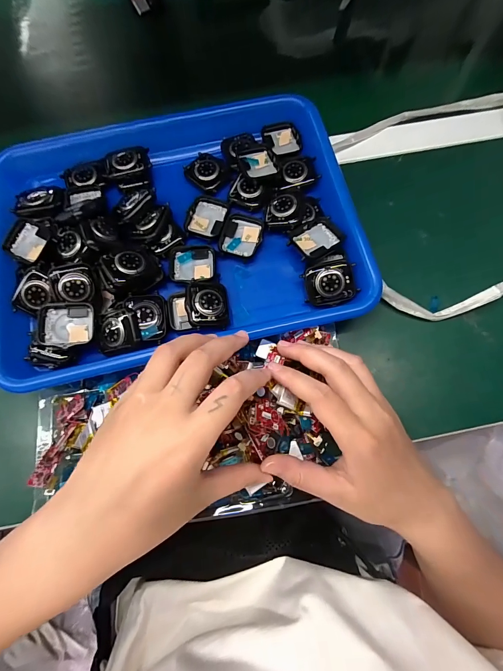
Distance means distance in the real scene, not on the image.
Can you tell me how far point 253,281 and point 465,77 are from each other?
0.90 metres

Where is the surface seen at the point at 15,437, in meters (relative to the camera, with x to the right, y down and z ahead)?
(-0.218, 0.095, 0.297)

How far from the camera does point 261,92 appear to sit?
42.26 inches

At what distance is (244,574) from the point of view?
1.028 feet

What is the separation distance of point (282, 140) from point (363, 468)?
0.32 meters

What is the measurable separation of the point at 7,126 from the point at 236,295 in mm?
1710

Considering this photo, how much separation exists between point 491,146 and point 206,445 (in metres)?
0.46

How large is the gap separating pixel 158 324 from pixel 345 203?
202 mm

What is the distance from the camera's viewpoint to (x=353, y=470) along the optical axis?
212mm

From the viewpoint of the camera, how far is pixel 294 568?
10.91 inches

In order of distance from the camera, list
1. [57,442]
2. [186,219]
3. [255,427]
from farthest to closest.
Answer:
1. [186,219]
2. [57,442]
3. [255,427]

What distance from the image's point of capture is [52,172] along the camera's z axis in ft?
1.11

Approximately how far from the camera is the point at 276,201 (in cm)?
30.2

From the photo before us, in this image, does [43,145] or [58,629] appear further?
[58,629]

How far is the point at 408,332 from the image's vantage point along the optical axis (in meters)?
0.30

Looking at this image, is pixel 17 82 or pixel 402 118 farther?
pixel 17 82

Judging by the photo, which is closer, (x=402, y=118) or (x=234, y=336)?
(x=234, y=336)

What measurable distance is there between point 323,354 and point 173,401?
115 mm

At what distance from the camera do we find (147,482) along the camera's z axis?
0.540 feet

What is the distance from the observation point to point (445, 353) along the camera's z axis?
0.30 meters

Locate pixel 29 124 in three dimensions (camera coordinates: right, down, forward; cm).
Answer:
(-97.7, -92.7, 141.4)

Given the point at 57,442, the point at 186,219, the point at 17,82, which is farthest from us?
the point at 17,82

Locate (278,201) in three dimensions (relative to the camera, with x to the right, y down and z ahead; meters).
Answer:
(0.025, -0.125, 0.302)
